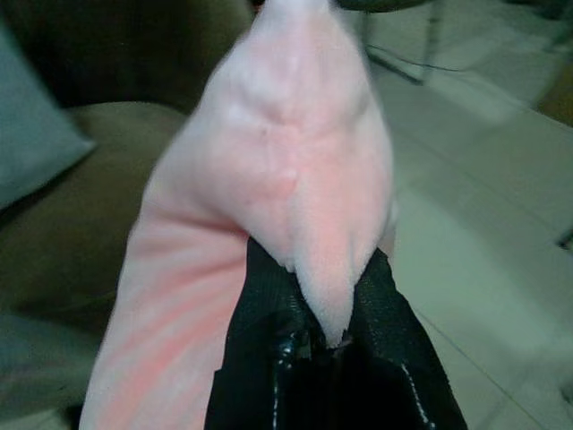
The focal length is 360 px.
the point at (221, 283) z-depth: 11 centimeters.
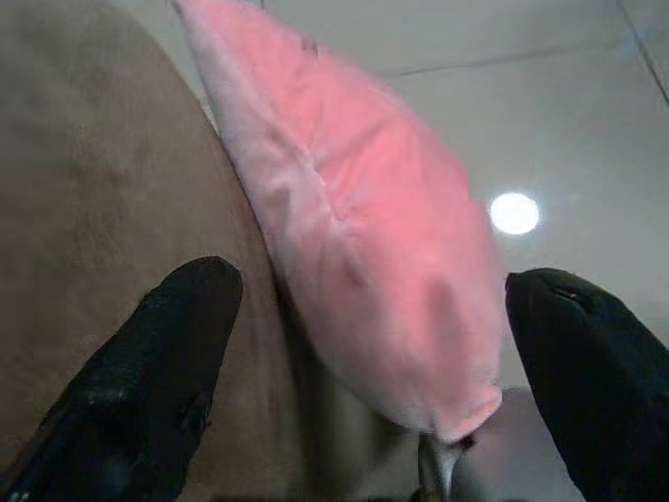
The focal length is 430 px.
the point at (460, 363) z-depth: 18 centimeters.
